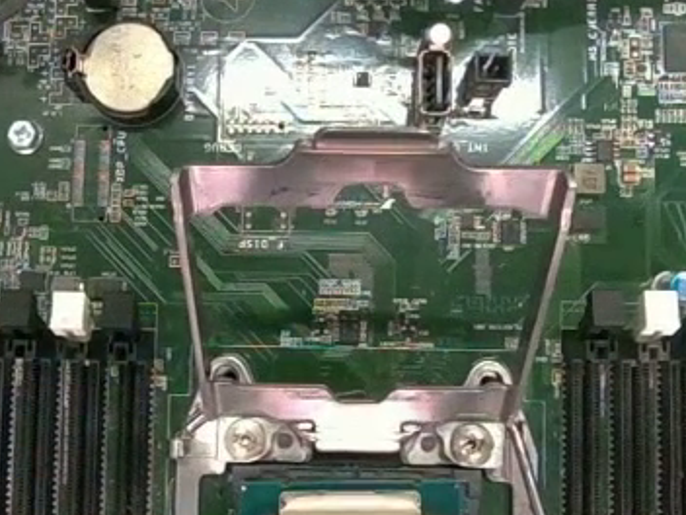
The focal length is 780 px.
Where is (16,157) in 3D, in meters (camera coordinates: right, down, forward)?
(-0.072, -0.022, 0.168)

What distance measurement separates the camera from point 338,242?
0.17 meters

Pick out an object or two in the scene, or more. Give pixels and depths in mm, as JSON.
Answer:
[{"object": "cover", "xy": [371, 168], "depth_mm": 167}]

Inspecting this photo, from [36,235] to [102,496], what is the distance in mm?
58

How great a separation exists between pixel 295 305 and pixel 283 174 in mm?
28

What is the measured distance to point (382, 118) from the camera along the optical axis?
17.2 cm

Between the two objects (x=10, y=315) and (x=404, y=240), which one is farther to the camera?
(x=404, y=240)

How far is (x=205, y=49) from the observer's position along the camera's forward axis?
0.17m

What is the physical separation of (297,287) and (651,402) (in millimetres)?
77

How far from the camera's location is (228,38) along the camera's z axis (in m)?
0.17

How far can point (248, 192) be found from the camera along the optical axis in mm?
167

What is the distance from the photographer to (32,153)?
6.62 inches

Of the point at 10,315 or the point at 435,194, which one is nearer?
the point at 10,315

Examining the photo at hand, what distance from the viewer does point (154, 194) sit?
16.8 centimetres

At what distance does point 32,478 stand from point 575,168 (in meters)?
0.13

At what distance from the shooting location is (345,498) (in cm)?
15.5

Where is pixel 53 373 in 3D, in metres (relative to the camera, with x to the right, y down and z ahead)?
(-0.061, 0.024, 0.158)
